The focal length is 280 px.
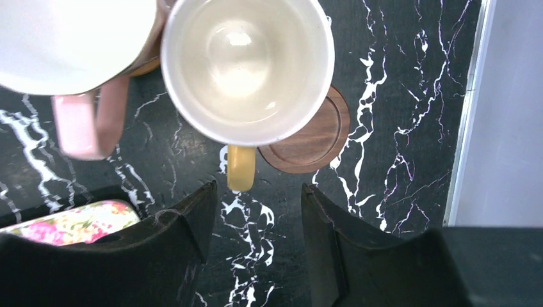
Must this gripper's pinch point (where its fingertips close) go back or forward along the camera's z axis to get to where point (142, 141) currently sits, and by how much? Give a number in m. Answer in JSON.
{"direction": "forward", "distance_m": 0.084}

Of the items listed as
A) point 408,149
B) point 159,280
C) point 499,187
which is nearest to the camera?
point 159,280

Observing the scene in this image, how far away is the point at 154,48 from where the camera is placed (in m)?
0.120

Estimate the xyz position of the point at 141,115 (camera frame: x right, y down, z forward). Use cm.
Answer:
(-10.7, -3.3, 22.6)

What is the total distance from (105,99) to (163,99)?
0.063m

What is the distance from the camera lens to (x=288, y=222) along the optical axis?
0.965ft

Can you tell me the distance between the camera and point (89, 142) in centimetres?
12.5

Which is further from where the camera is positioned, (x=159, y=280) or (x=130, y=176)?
(x=130, y=176)

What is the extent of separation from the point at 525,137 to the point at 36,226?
0.473 m

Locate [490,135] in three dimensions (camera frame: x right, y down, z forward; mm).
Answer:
(252, -24, 317)

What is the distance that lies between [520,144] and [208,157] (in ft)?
1.049

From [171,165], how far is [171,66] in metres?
0.141

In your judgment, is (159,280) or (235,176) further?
(235,176)

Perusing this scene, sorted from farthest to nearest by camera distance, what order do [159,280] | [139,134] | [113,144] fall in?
[139,134] > [113,144] > [159,280]

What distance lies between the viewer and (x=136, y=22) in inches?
4.01

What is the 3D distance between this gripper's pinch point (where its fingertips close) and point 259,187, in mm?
123

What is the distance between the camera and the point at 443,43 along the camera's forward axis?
0.837 ft

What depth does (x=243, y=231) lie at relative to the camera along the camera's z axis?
0.288 meters

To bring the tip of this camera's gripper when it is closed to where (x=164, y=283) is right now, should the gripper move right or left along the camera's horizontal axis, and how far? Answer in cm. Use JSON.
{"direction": "left", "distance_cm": 2.1}

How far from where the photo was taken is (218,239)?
0.934ft

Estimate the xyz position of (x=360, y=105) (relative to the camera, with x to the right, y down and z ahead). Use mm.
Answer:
(83, -48, 262)

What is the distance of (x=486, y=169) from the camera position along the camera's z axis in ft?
1.084

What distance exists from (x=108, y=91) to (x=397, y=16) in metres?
0.234

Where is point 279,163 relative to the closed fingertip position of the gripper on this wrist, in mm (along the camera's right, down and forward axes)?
(15, -11, 110)

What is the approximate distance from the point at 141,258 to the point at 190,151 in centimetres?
19.1

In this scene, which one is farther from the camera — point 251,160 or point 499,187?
point 499,187

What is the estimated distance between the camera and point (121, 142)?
0.231 m
